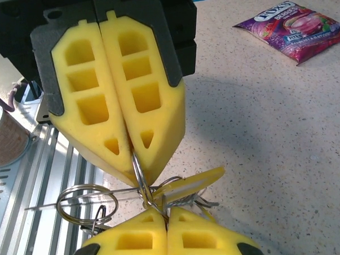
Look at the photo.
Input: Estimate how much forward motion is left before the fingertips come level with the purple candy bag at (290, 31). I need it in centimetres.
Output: Estimated 37.3 cm.
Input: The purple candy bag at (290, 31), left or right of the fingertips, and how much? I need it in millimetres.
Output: My estimate is 226 mm to the right.
